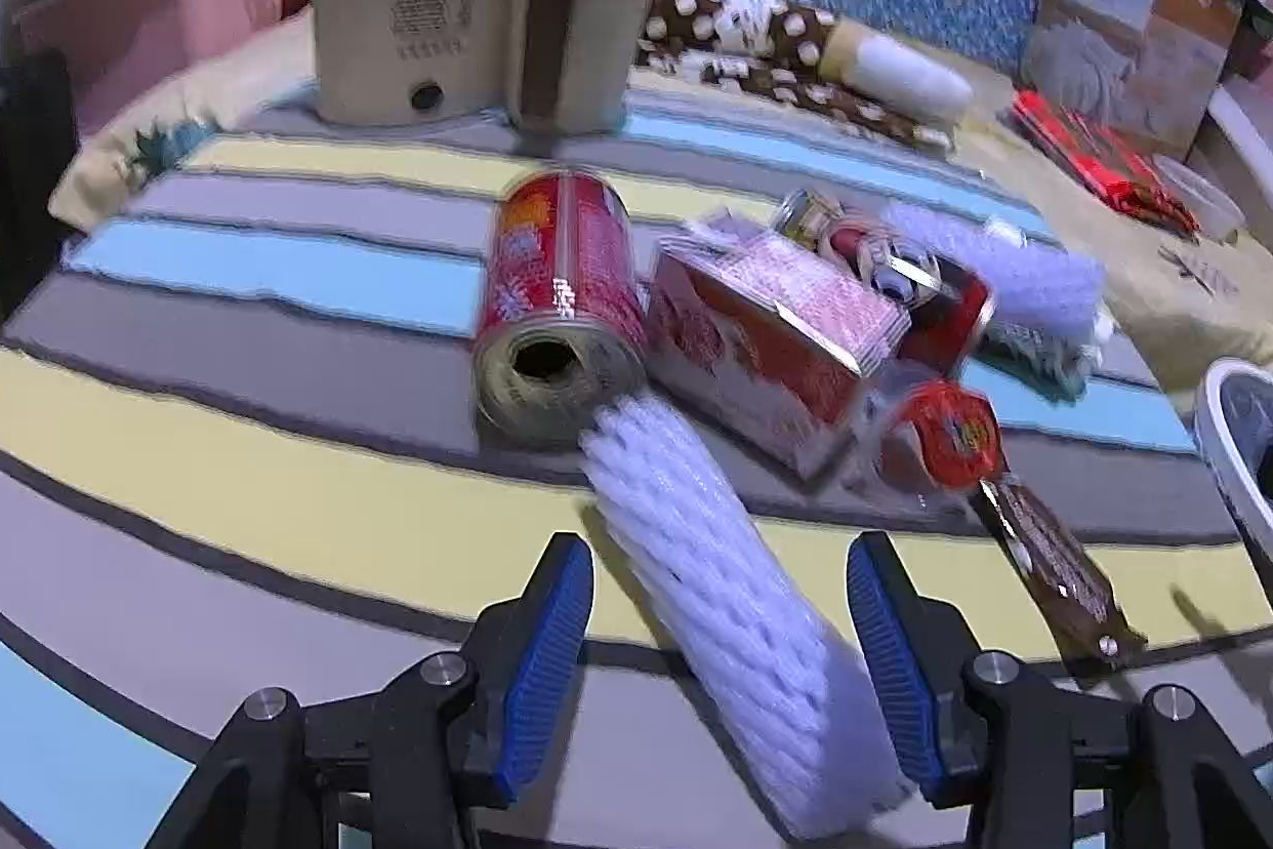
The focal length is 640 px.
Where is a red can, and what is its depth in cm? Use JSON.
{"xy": [559, 321], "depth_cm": 15.7}
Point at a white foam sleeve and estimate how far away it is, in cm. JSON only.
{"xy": [733, 618], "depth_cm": 12.8}
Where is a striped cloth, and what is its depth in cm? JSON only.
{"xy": [220, 444], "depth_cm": 14.8}
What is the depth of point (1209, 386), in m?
0.307
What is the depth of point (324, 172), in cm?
26.9
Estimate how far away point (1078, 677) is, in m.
0.158
